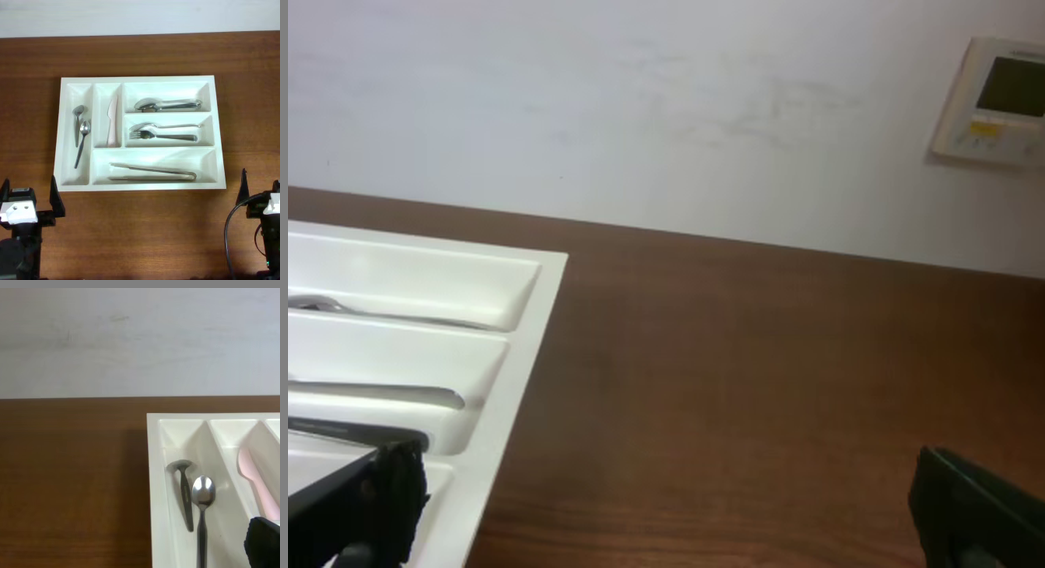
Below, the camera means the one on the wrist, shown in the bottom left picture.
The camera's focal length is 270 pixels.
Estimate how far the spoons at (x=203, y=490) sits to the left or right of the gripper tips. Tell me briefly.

Probably 0.099 meters to the right.

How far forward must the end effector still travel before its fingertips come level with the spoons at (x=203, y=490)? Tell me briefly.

0.193 meters more.

